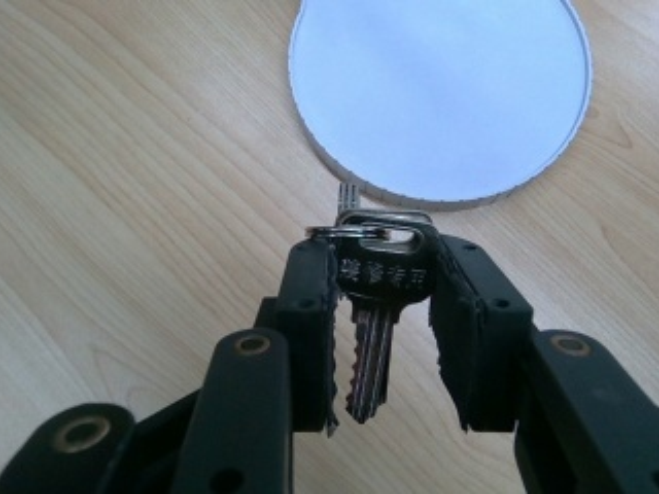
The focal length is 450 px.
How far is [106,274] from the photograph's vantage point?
245mm

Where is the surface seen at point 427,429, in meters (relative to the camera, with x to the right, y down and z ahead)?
(0.049, 0.091, 0.221)

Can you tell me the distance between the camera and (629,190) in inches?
9.47

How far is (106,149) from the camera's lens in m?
0.261

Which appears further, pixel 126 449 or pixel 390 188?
pixel 390 188

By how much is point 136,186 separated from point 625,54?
0.965 feet

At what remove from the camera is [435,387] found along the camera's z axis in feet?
0.737

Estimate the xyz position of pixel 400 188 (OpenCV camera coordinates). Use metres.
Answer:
(0.037, -0.031, 0.232)

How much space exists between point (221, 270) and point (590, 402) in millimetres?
207

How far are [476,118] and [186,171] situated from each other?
16.4 cm

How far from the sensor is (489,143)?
0.238 metres

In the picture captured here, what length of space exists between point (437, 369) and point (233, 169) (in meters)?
0.154

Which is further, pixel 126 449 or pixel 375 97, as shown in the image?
pixel 375 97

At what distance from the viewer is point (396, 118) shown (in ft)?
0.797

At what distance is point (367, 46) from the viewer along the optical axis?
0.254 m

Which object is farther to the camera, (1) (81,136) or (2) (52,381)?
(1) (81,136)

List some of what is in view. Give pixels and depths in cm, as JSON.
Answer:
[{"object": "key", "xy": [371, 348], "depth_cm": 10.9}]

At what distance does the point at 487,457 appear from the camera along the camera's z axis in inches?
8.53
